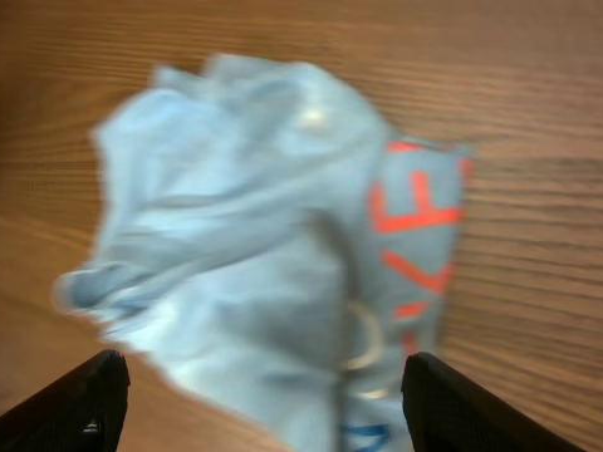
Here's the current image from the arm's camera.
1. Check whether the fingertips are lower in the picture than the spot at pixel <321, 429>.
no
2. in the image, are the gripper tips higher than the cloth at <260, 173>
no
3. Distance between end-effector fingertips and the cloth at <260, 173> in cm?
16.6cm
